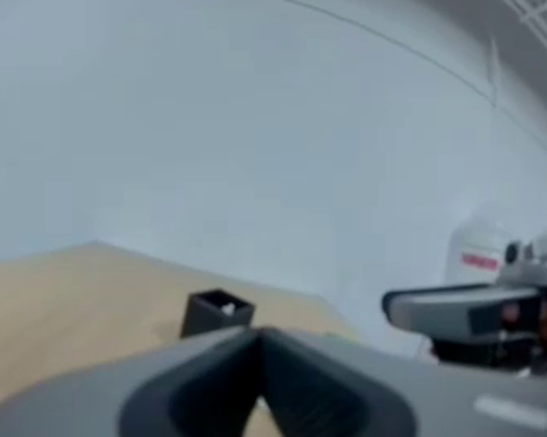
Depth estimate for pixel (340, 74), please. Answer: 102.5 cm
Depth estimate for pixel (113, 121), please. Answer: 85.9 cm
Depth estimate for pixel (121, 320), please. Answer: 41.4 cm
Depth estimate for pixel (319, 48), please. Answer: 100.6 cm
